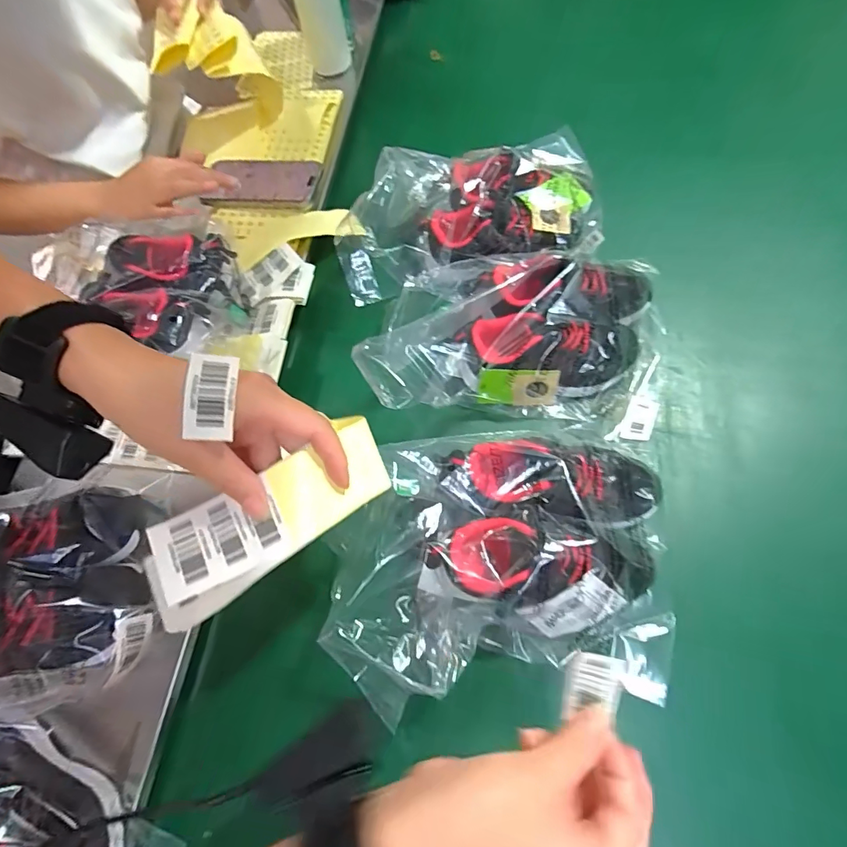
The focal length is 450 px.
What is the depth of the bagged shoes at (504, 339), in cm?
45.2
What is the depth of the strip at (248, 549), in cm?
29.4
